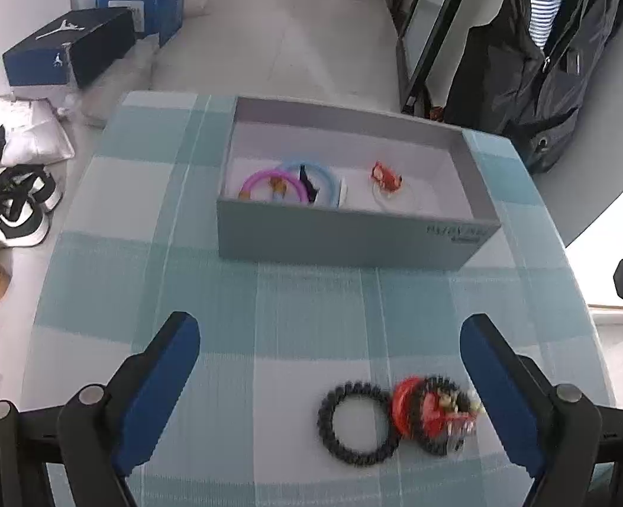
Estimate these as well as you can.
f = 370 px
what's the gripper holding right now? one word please nothing
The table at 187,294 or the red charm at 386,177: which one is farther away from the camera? The red charm is more distant.
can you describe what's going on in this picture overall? a two-fingered gripper is hovering over a table with a teal and white checked cloth. there's an open grey box with a few colourful rings and small bits in it, and a couple of dark coiled bands with a red piece lie on the cloth. shoes, a shoe box and a dark bag can be seen around the table.
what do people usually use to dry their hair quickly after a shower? a hair dryer
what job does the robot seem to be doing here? it looks like it's putting hair ties and little accessories into a box.
